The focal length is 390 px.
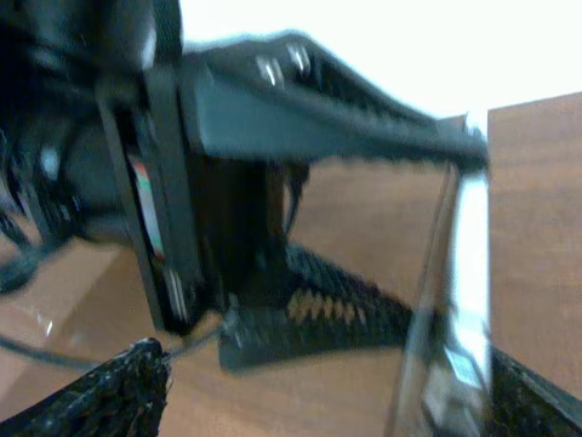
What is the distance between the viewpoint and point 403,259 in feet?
1.287

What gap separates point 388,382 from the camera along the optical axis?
1.032 feet

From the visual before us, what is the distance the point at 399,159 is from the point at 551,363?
24.3cm

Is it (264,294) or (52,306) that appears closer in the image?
(264,294)

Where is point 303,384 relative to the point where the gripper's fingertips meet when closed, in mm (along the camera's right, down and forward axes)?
(5, 117, 266)

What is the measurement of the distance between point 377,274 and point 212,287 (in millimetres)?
274

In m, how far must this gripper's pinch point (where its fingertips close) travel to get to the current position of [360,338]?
0.054

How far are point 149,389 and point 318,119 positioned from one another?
0.073 meters

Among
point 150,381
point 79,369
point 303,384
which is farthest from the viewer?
point 79,369

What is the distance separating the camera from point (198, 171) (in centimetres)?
11.3

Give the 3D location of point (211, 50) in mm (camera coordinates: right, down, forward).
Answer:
(-19, -41, 98)

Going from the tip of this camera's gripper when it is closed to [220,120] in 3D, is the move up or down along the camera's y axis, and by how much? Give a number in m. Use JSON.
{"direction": "up", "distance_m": 0.058}

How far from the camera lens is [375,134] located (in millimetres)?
98

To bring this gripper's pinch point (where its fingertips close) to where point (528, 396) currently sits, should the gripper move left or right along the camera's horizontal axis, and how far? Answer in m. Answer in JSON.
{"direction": "right", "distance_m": 0.035}

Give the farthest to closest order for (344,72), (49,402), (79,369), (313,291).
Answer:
(79,369) → (313,291) → (344,72) → (49,402)

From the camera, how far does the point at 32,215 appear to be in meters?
0.153

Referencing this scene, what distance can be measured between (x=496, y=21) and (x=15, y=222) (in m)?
0.448

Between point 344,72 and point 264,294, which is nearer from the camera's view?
point 344,72

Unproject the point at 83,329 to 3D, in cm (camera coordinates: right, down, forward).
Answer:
(-34.7, 18.6, 68.4)

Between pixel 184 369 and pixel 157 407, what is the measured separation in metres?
0.408

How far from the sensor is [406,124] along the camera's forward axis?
0.345ft

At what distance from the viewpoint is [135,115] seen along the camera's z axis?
0.354ft

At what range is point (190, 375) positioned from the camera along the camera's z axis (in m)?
0.457

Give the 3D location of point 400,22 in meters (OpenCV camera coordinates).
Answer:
(0.127, -0.226, 0.443)

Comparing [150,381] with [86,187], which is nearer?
[150,381]

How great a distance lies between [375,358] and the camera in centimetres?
33.5

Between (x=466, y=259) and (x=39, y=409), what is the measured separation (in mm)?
86
